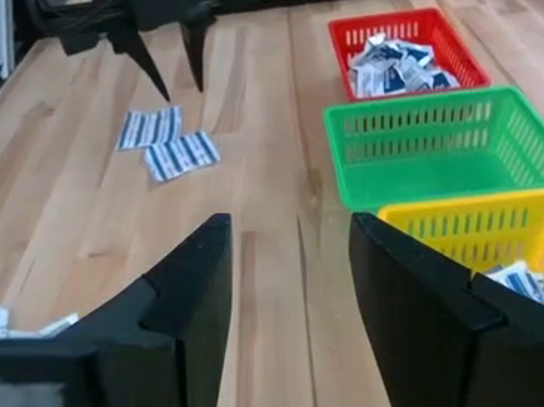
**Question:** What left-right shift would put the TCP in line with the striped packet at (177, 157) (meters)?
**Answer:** left by 0.085 m

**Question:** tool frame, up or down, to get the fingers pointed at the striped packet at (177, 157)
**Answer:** down

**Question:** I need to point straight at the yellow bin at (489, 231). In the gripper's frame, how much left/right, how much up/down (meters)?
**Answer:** right by 0.136 m, then down by 0.094 m

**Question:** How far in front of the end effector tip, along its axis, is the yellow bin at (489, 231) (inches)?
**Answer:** roughly 6.7 in

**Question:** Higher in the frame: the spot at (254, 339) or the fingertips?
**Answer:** the fingertips

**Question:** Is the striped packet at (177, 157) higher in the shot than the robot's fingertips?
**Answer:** yes

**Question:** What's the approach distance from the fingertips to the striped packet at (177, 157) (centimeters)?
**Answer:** roughly 32.8 cm

